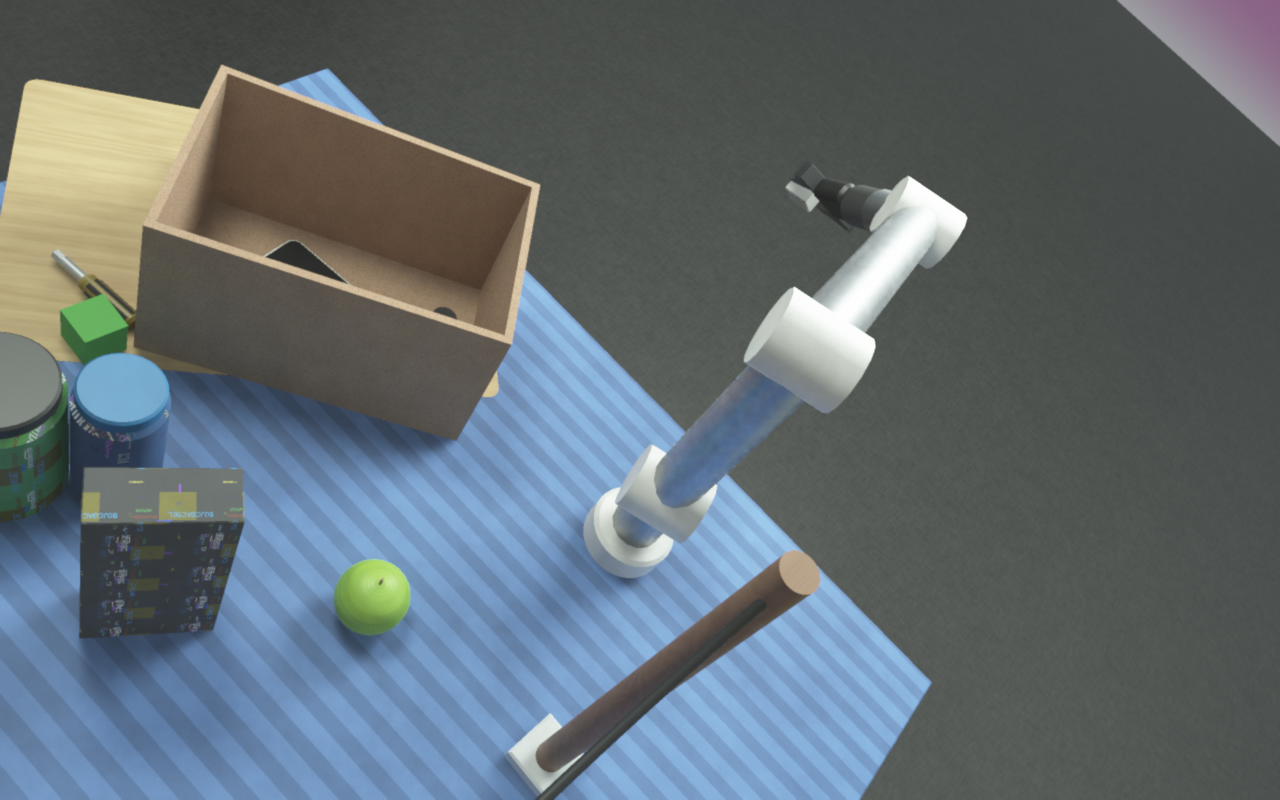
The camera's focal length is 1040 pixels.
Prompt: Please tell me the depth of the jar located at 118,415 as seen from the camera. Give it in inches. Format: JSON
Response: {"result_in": 29.1}

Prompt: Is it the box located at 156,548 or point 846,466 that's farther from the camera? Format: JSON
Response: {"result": "point 846,466"}

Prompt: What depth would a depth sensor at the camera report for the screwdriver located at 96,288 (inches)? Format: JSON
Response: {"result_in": 36.2}

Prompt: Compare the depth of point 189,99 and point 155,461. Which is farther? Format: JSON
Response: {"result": "point 189,99"}

